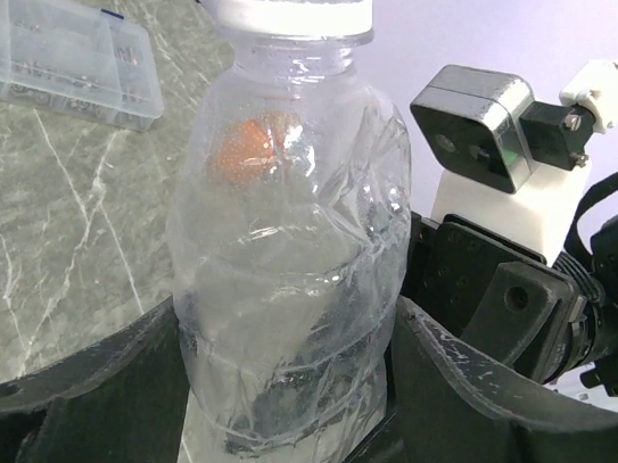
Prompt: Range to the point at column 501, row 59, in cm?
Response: In this image, the depth of the point at column 501, row 59 is roughly 66 centimetres.

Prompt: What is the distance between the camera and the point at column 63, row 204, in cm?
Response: From where the picture was taken, the point at column 63, row 204 is about 47 centimetres away.

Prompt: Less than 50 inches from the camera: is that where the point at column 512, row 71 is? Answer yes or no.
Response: Yes

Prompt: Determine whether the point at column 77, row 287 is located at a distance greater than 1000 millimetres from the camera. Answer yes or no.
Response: No

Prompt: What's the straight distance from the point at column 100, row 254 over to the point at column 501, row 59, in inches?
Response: The distance of the point at column 100, row 254 from the point at column 501, row 59 is about 22 inches.

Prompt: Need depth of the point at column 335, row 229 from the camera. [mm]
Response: From the lens, the point at column 335, row 229 is about 114 millimetres away.

